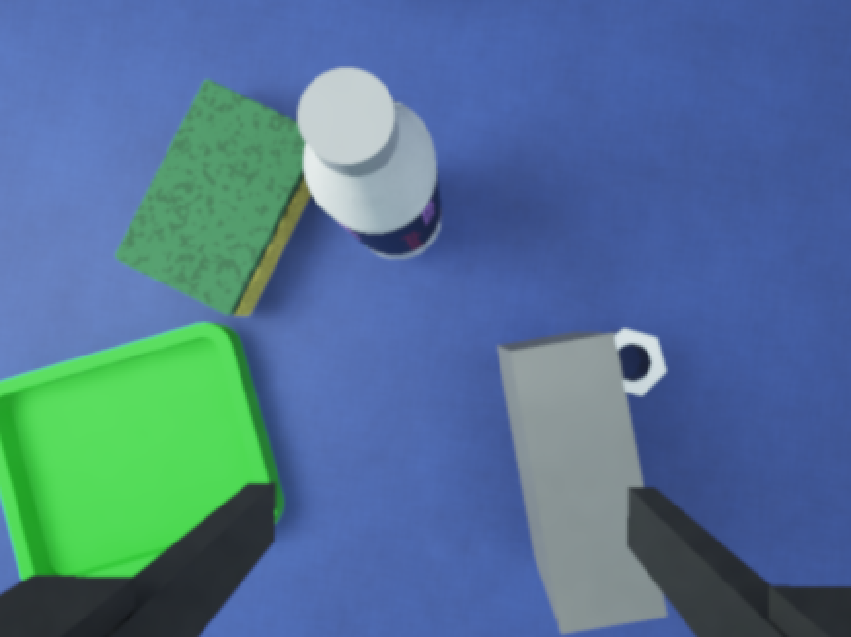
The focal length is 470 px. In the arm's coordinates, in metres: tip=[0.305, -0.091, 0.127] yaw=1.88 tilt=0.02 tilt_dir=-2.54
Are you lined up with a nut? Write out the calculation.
Nut: pixel (645, 361)
Spot straight below the gripper: (452, 427)
Gap right in the image ≈ 0.106 m
Gap up in the image ≈ 0.040 m
Image right, in the arm's axes = (cos(yaw), sin(yaw)) = (cos(1.88), sin(1.88)) = (-0.304, 0.953)
Image up, in the arm's axes = (-sin(yaw), cos(yaw)) = (-0.953, -0.304)
Move = gap right × image right + gap up × image up = 0.106 × (-0.304, 0.953) + 0.040 × (-0.953, -0.304) = (-0.070, 0.089) m
Goal = tip + move = (0.305, -0.091) + (-0.070, 0.089) = (0.235, -0.002) m
Distance to move = √((-0.070)² + 0.089²) = 0.113 m
Lined up (within 0.02 m)? 0.113 ≥ 0.02, so no
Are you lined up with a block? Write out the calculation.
Block: pixel (579, 476)
Spot straight below the gripper: (452, 427)
Gap right in the image ≈ 0.054 m
Gap up in the image ≈ -0.006 m
Image right, in the arm's axes = (cos(yaw), sin(yaw)) = (cos(1.88), sin(1.88)) = (-0.304, 0.953)
Image up, in the arm's axes = (-sin(yaw), cos(yaw)) = (-0.953, -0.304)
Move = gap right × image right + gap up × image up = 0.054 × (-0.304, 0.953) + (-0.006) × (-0.953, -0.304) = (-0.011, 0.053) m
Goal = tip + move = (0.305, -0.091) + (-0.011, 0.053) = (0.294, -0.038) m
Distance to move = √((-0.011)² + 0.053²) = 0.054 m
Lined up (within 0.02 m)? 0.054 ≥ 0.02, so no
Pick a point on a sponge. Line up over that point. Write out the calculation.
Sponge: pixel (221, 201)
Spot straight below the gripper: (452, 427)
Gap right in the image ≈ -0.126 m
Gap up in the image ≈ 0.122 m
Image right, in the arm's axes = (cos(yaw), sin(yaw)) = (cos(1.88), sin(1.88)) = (-0.304, 0.953)
Image up, in the arm's axes = (-sin(yaw), cos(yaw)) = (-0.953, -0.304)
Move = gap right × image right + gap up × image up = -0.126 × (-0.304, 0.953) + 0.122 × (-0.953, -0.304) = (-0.078, -0.157) m
Goal = tip + move = (0.305, -0.091) + (-0.078, -0.157) = (0.227, -0.248) m
Distance to move = √((-0.078)² + (-0.157)²) = 0.175 m
Lined up to begin with (within 0.02 m)? 0.175 ≥ 0.02, so no
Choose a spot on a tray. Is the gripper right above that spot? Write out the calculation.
Tray: pixel (125, 450)
Spot straight below the gripper: (452, 427)
Gap right in the image ≈ -0.188 m
Gap up in the image ≈ -0.017 m
Image right, in the arm's axes = (cos(yaw), sin(yaw)) = (cos(1.88), sin(1.88)) = (-0.304, 0.953)
Image up, in the arm's axes = (-sin(yaw), cos(yaw)) = (-0.953, -0.304)
Move = gap right × image right + gap up × image up = -0.188 × (-0.304, 0.953) + (-0.017) × (-0.953, -0.304) = (0.073, -0.174) m
Goal = tip + move = (0.305, -0.091) + (0.073, -0.174) = (0.378, -0.265) m
Distance to move = √(0.073² + (-0.174)²) = 0.189 m
Lined up (within 0.02 m)? 0.189 ≥ 0.02, so no
